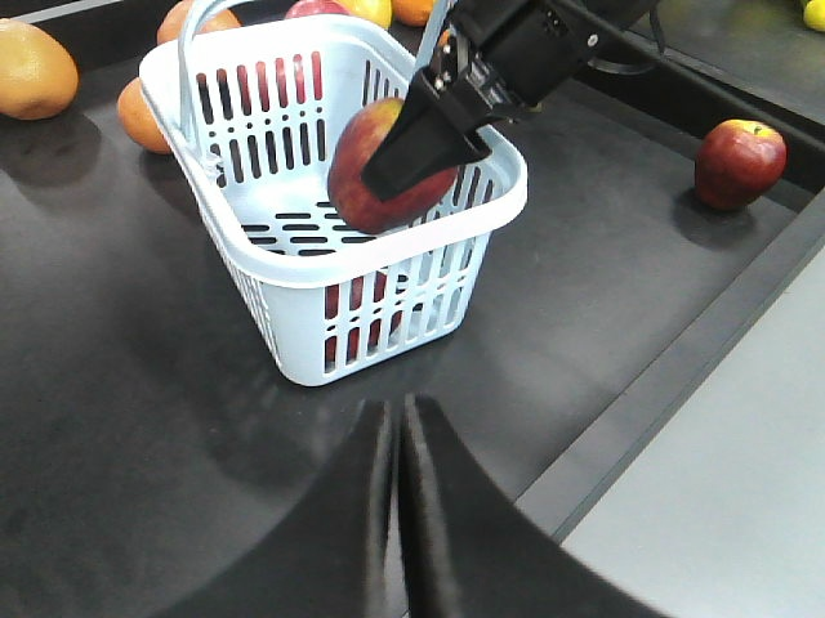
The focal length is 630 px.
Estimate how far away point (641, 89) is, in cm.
73.8
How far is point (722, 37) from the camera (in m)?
0.87
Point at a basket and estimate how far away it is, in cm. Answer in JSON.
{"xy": [426, 238], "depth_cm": 36.9}
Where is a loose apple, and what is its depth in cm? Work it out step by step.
Pixel: (741, 161)
Endpoints: (741, 120), (741, 209)
Apparent size = 209 − 120 = 89 px
Physical size ≈ 8.1 cm
Distance from the camera = focal length × physical size / apparent size = 630 × 8.1 / 89 = 57.3 cm
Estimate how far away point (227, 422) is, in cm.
43.6
